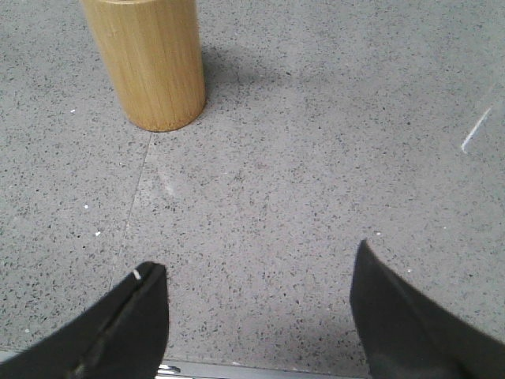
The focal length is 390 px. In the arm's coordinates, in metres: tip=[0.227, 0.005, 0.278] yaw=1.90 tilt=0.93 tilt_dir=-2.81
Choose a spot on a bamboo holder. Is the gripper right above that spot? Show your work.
Bamboo holder: pixel (147, 41)
Spot straight below the gripper: (264, 367)
Error right in the picture ≈ -0.073 m
Error up in the picture ≈ 0.191 m
Picture right, in the arm's axes = (cos(yaw), sin(yaw)) = (cos(1.90), sin(1.90)) = (-0.323, 0.946)
Picture up, in the arm's axes = (-sin(yaw), cos(yaw)) = (-0.946, -0.323)
Move = error right * picture right + error up * picture up = -0.073 * (-0.323, 0.946) + 0.191 * (-0.946, -0.323) = (-0.157, -0.131) m
Goal = tip + move = (0.227, 0.005) + (-0.157, -0.131) = (0.070, -0.126) m
Length of the move = sqrt((-0.157)^2 + (-0.131)^2) = 0.204 m
Lined up (within 0.02 m)? 0.204 >= 0.02, so no
